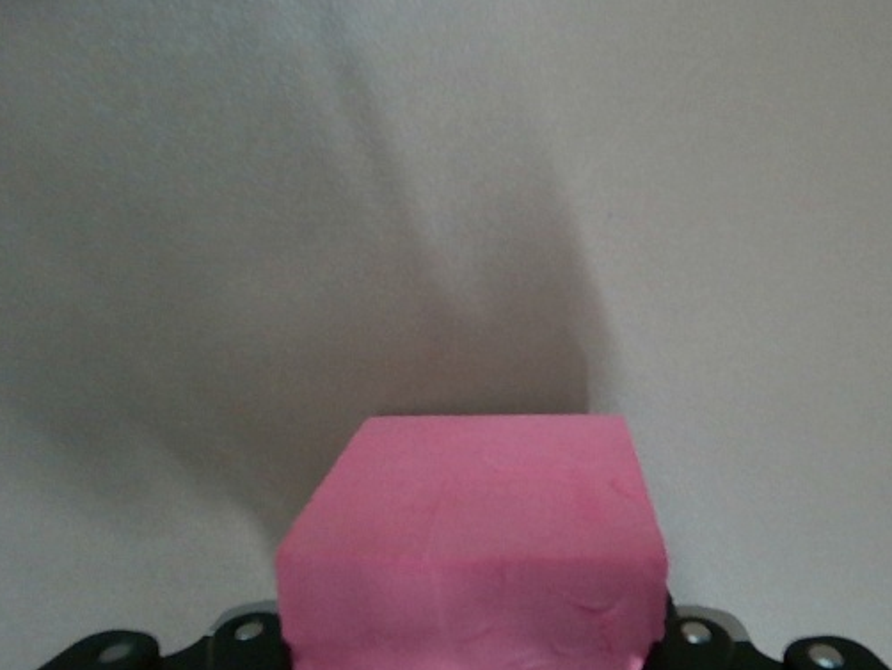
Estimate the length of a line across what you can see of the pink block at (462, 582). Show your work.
Physical size ≈ 5.9 cm
Edge pixels: (279, 582), (665, 582)
Size in the image = 665 - 279 = 386 px
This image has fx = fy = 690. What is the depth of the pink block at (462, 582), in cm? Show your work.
Depth = focal length × physical size / size in the image = 690 × 5.9 / 386 = 10.5 cm
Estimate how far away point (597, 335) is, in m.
0.17
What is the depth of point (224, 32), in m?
0.14
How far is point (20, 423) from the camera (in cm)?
14.4
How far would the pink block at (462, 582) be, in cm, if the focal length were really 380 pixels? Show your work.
Depth = focal length × physical size / size in the image = 380 × 5.9 / 386 = 5.8 cm
